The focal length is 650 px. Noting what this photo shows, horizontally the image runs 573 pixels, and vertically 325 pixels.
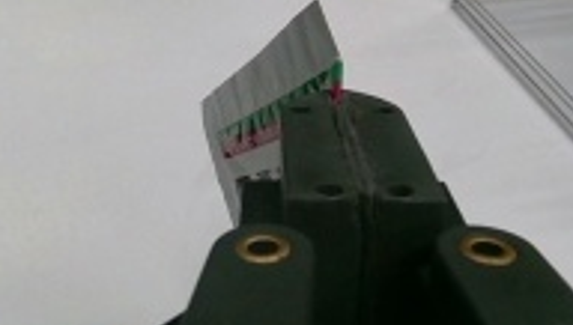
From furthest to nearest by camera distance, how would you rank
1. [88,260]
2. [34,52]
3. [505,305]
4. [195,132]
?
[34,52] > [195,132] > [88,260] > [505,305]

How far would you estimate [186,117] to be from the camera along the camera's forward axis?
0.933 ft

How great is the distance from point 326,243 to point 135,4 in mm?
295

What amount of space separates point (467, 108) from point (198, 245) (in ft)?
0.478

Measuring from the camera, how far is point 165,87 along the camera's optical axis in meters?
0.298

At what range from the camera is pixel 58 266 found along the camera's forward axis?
224 millimetres

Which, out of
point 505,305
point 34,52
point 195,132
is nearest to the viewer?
point 505,305

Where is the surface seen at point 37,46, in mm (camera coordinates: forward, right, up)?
(314, -123, 58)

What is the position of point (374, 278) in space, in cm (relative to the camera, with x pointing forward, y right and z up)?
(8.3, 1.1, -1.4)

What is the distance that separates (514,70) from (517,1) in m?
0.034

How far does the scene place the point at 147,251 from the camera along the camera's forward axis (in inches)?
9.11

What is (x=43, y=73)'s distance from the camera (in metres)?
0.299

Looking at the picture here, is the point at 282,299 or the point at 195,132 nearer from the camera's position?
the point at 282,299

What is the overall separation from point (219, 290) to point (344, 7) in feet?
1.032

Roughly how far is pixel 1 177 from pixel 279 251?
209mm

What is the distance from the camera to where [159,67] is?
0.309m

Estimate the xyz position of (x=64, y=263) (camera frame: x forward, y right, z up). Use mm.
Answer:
(225, -77, -35)

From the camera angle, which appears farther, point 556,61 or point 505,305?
point 556,61

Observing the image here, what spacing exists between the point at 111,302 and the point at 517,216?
0.510 feet

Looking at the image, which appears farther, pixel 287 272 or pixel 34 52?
pixel 34 52

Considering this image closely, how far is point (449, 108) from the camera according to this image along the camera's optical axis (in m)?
0.303

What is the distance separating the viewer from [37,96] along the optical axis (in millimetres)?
287

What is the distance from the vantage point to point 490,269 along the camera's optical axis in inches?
2.74
